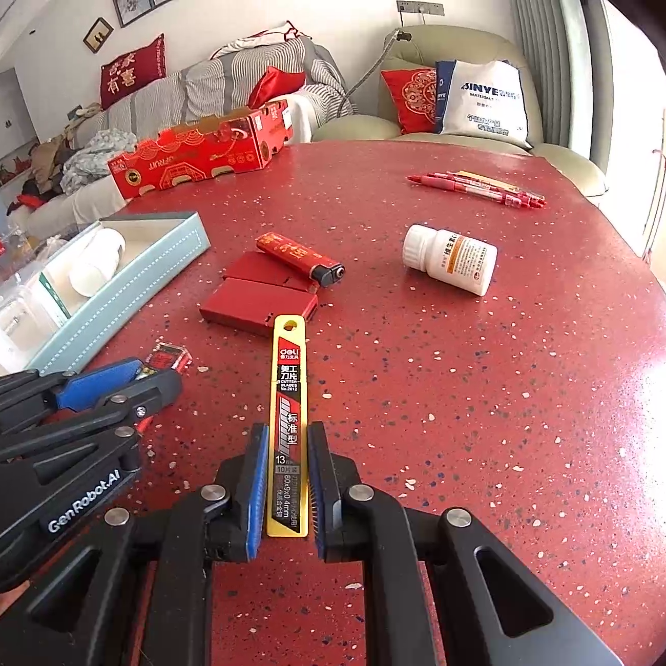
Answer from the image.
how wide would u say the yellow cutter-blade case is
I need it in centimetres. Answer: Approx. 1.5 cm
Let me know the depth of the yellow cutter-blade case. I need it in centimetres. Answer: Approx. 12.3 cm
